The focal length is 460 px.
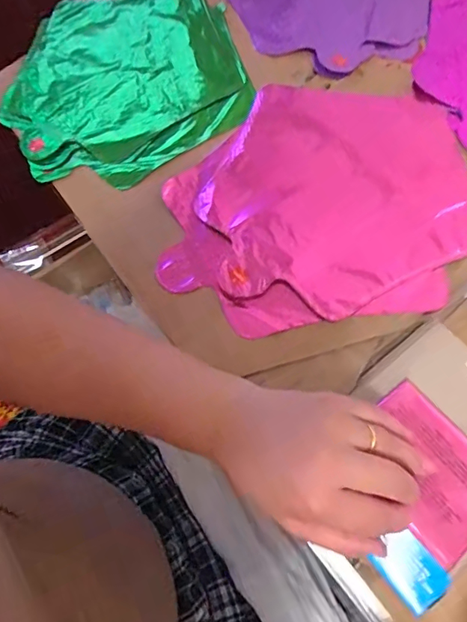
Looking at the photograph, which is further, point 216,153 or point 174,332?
point 216,153

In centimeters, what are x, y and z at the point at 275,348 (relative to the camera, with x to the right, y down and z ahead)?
(3.2, 2.8, 34.6)

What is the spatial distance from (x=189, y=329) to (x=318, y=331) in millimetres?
99

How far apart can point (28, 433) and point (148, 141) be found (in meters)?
0.339

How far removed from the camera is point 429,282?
0.359 m

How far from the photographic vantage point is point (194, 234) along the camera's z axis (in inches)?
14.98

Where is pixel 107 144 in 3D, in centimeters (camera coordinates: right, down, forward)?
(-12.1, -16.0, 43.0)

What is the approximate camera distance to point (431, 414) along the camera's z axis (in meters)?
0.315

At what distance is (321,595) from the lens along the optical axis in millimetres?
488

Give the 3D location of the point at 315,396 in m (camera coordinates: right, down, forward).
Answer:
(0.050, 0.052, 0.284)

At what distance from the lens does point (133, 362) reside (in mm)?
296

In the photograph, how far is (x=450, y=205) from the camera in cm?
38.5

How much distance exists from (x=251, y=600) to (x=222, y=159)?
440 mm

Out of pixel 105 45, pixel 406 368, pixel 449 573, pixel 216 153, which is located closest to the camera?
pixel 449 573

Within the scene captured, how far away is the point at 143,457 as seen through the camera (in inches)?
20.80

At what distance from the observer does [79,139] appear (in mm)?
430

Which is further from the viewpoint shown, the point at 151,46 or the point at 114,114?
the point at 151,46

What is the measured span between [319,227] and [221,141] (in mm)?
130

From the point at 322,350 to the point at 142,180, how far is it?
0.222m

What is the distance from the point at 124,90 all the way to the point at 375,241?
288 mm

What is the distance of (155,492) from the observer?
48.0cm

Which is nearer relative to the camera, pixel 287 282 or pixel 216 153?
pixel 287 282

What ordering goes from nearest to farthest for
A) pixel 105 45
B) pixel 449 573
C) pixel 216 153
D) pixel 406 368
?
pixel 449 573 → pixel 406 368 → pixel 216 153 → pixel 105 45
